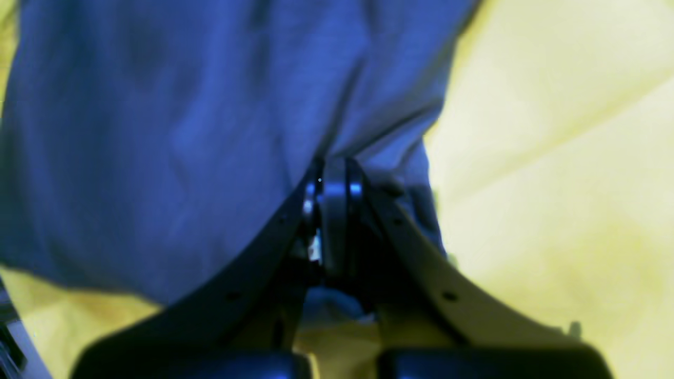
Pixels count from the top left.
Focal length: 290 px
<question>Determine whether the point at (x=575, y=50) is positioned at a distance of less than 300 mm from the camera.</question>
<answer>Yep.</answer>
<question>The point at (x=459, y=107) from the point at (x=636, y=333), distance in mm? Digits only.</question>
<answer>131</answer>
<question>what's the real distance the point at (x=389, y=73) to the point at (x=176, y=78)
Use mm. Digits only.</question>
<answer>108</answer>
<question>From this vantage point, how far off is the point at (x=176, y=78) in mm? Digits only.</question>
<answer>148</answer>
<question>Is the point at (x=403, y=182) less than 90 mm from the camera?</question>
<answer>Nope.</answer>
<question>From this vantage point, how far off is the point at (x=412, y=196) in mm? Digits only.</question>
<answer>136</answer>
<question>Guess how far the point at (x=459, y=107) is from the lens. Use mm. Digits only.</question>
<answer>131</answer>
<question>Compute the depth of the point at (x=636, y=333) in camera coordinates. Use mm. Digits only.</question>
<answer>129</answer>
